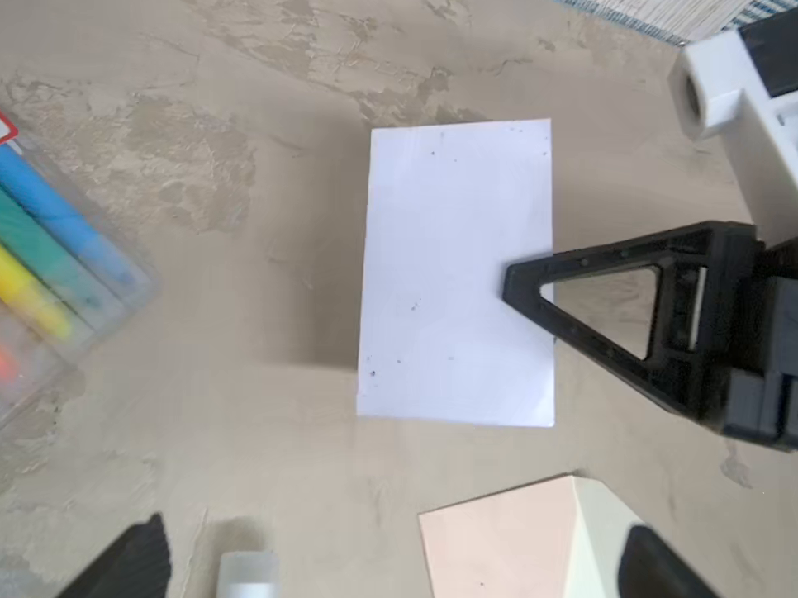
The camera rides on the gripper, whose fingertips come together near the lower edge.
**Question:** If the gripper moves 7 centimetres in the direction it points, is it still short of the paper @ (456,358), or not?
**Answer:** Yes.

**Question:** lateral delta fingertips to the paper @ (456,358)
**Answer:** It comes to 3 centimetres right.

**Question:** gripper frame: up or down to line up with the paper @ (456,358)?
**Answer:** Shift down.

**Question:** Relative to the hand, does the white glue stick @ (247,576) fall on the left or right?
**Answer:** It's left for the white glue stick @ (247,576).

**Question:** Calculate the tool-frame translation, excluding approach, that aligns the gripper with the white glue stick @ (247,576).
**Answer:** Go 6 centimetres left and 13 centimetres down.

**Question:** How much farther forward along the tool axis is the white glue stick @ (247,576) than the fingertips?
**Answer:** Looks like 9 centimetres.

